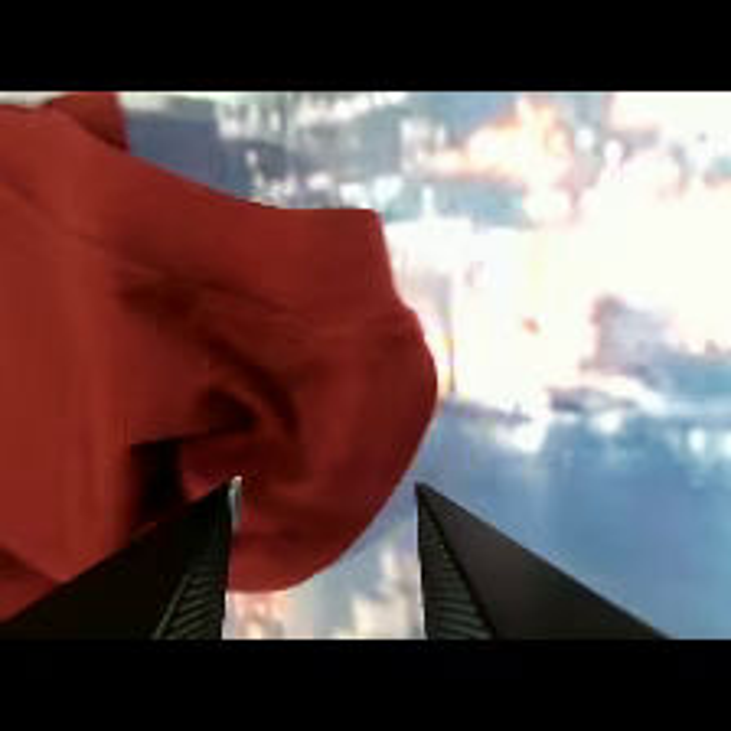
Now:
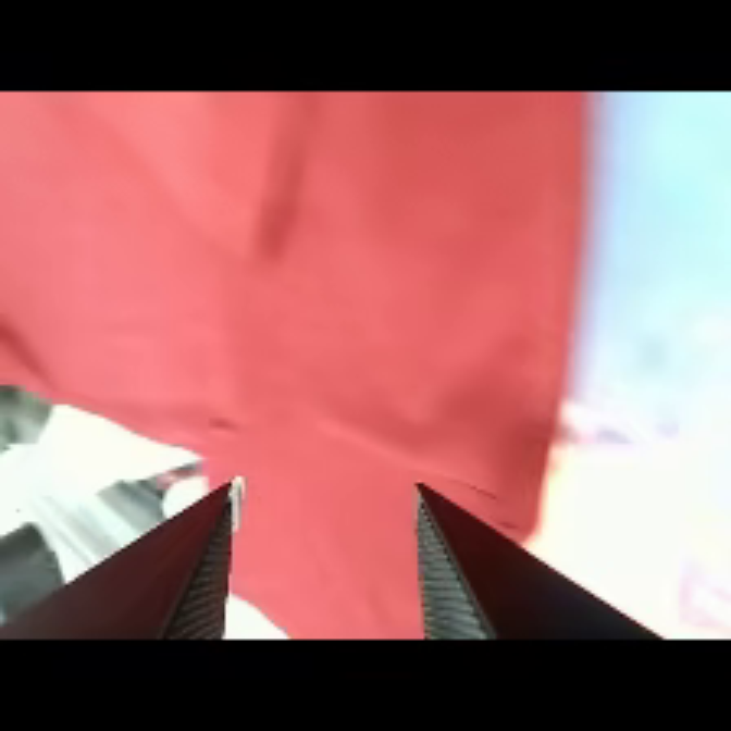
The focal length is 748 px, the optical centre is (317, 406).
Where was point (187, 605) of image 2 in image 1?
on the gripper
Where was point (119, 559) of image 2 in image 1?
on the gripper
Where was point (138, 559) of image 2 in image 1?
on the gripper
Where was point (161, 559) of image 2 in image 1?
on the gripper
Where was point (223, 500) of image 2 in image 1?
on the gripper
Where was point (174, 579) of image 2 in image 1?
on the gripper
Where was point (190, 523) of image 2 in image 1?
on the gripper
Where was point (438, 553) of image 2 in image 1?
on the gripper
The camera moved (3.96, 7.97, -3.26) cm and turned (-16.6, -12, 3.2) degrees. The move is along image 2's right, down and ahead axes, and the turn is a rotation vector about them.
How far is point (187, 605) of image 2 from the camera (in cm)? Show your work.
Match in image 1: it moves with the camera, so can't triangulate
Estimated depth ≈ 15.2 cm
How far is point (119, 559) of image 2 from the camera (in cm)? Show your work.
Match in image 1: it moves with the camera, so can't triangulate
Estimated depth ≈ 15.0 cm
